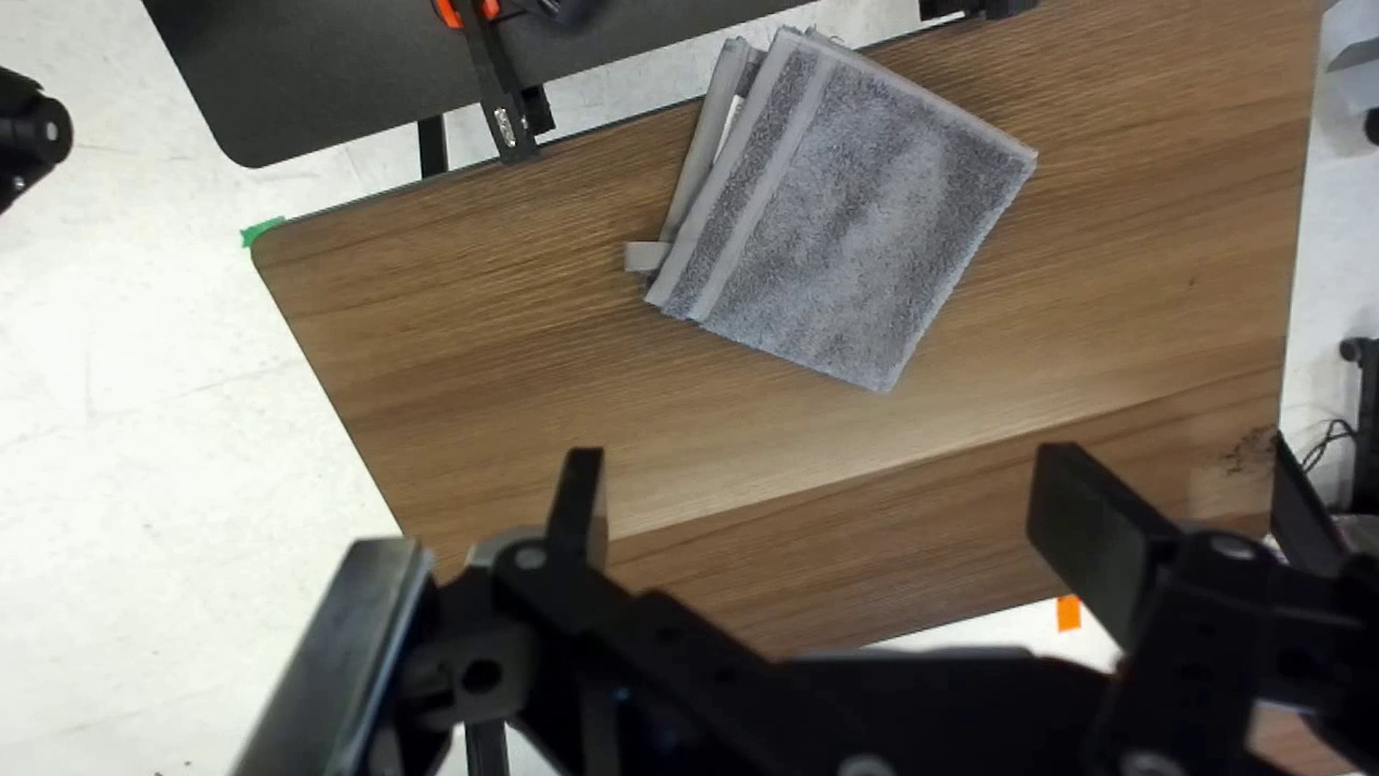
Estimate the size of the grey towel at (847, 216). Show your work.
True size: about 17.5 cm
Endpoints: (778, 354), (914, 84)
Size in the image = sqrt((914 - 778)^2 + (354 - 84)^2) = 302 px
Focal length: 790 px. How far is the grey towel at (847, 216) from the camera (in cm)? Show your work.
Distance from the camera = focal length * true size / size in the image = 790 * 17.5 / 302 = 45.8 cm
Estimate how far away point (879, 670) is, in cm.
9.4
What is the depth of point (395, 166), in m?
1.142
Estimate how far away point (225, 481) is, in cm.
136.0
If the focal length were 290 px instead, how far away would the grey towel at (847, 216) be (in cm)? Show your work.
Distance from the camera = focal length * true size / size in the image = 290 * 17.5 / 302 = 16.8 cm
